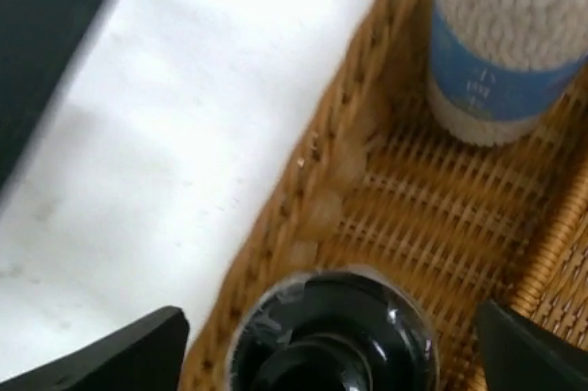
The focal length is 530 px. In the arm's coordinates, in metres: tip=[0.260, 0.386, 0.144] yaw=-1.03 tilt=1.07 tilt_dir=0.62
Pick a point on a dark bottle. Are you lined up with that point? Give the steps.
Dark bottle: at (330, 371)
Spot straight below the gripper: (330, 316)
Error right in the picture ≈ 0.007 m
Error up in the picture ≈ -0.014 m
Picture right, in the arm's axes = (cos(yaw), sin(yaw)) = (cos(-1.03), sin(-1.03)) = (0.515, -0.857)
Picture up, in the arm's axes = (-sin(yaw), cos(yaw)) = (0.857, 0.515)
Move = error right × picture right + error up × picture up = 0.007 × (0.515, -0.857) + (-0.014) × (0.857, 0.515) = (-0.008, -0.013) m
New position = tip + move = (0.260, 0.386) + (-0.008, -0.013) = (0.252, 0.373) m
Distance to move = √((-0.008)² + (-0.013)²) = 0.015 m
Lined up (within 0.02 m)? 0.015 < 0.02, so yes
